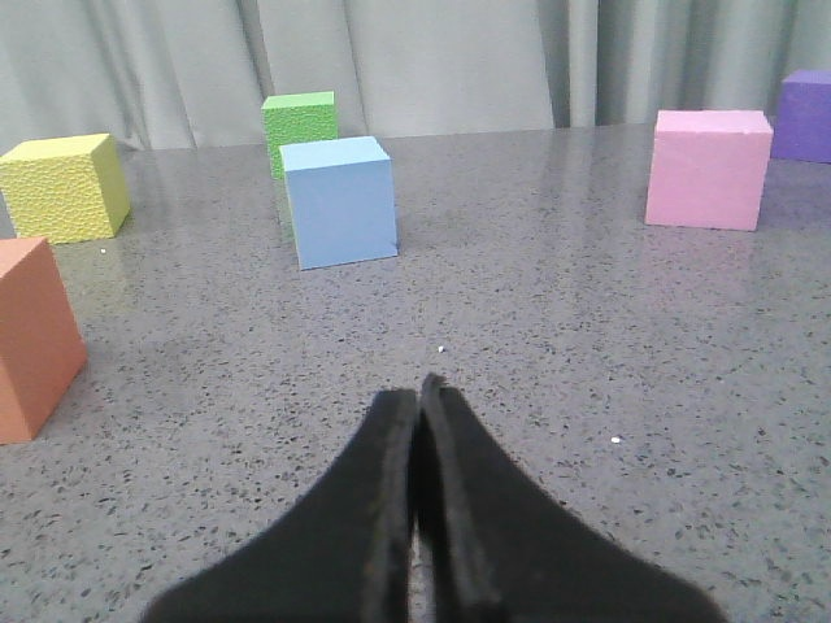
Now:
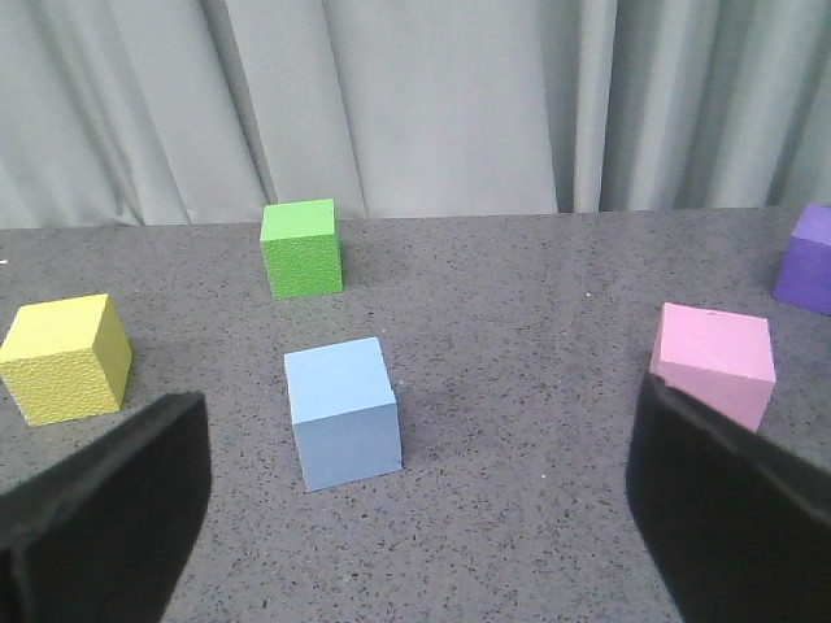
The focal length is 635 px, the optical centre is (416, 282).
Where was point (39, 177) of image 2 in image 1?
[54, 99]
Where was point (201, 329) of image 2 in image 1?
[201, 195]
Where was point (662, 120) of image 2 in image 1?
[651, 30]
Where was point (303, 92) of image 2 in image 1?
out of view
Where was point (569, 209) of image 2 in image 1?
[566, 125]
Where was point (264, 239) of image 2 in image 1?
[265, 111]
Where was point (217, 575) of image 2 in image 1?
[203, 316]
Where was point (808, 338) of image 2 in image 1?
[808, 173]
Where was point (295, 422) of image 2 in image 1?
[288, 170]
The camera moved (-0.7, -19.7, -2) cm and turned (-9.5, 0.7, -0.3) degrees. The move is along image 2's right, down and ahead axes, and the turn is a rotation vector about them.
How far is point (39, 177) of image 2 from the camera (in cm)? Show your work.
Same point in image 1: (54, 99)
Lens distortion: small
Without the rotation = (54, 99) rotated by (9.5, -0.7, 0.3) degrees = (21, -26)
Shift in y = -26 - 177 = -203 px
Pixels from centre = -26 - 282 = -308 px
Depth = (focal length * move down - pixels from centre * move ahead) / shift = (635 * (-19.7) - (-308) * (-2)) / (-203) = (-12509.5 - 616) / (-203) = -13125.5 / (-203) = 64.7 cm
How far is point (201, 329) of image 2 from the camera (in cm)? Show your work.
Same point in image 1: (201, 195)
Lens distortion: small
Without the rotation = (201, 195) rotated by (9.5, -0.7, 0.3) degrees = (185, 82)
Shift in y = 82 - 329 = -247 px
Pixels from centre = 82 - 282 = -200 px
Depth = (focal length * move down - pixels from centre * move ahead) / shift = (635 * (-19.7) - (-200) * (-2)) / (-247) = (-12509.5 - 400) / (-247) = -12909.5 / (-247) = 52.3 cm
